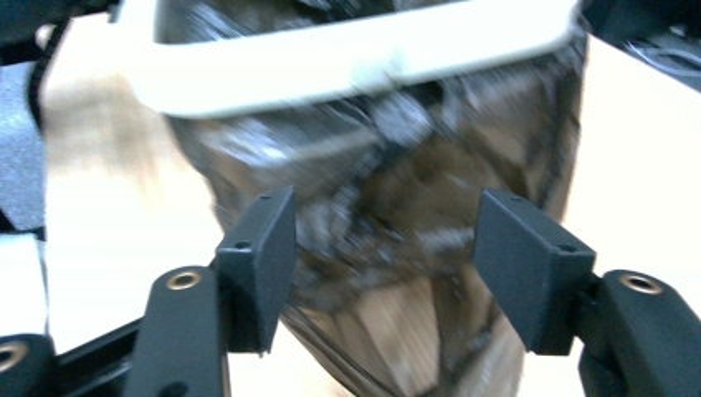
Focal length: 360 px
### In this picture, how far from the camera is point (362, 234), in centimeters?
12.3 cm

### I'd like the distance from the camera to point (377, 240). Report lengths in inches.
4.9 in

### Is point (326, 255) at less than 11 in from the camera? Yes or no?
yes

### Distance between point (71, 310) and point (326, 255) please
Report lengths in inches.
7.7 in

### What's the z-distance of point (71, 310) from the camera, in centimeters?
21.7 cm

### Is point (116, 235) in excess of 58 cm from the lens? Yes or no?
no

